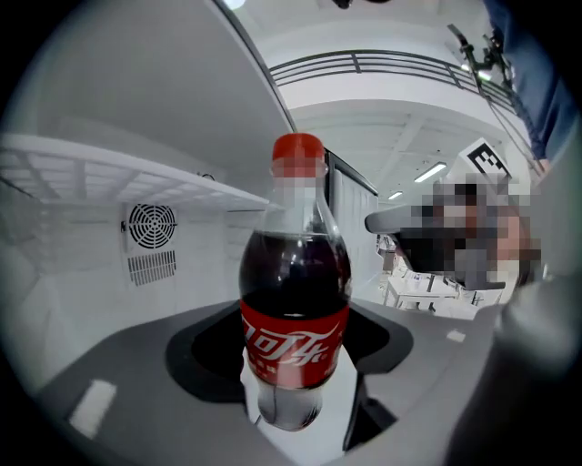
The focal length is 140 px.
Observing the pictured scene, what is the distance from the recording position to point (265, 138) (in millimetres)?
198

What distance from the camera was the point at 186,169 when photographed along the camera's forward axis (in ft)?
0.716

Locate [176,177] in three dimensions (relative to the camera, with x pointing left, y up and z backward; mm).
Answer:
(77, 37, -73)

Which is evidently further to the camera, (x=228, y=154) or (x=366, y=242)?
(x=366, y=242)

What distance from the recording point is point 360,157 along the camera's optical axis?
2.535m

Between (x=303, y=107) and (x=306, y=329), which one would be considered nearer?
(x=306, y=329)

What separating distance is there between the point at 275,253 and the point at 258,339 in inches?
2.00

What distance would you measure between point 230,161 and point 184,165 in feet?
0.320

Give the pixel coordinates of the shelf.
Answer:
[137, 173]

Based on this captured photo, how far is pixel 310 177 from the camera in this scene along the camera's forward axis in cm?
7.6

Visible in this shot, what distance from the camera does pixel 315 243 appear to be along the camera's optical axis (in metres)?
0.069

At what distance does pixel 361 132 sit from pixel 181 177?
2.577 meters

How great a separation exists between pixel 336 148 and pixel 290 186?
2.925 meters

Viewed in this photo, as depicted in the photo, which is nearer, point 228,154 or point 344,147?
point 228,154

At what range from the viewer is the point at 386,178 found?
10.808ft

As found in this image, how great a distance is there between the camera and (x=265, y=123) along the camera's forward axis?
160 millimetres

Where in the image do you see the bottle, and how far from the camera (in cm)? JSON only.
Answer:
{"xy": [294, 310], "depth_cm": 6.1}

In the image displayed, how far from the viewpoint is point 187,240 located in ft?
0.772

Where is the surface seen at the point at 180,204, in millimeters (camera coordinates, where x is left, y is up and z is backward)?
(171, 43, -175)
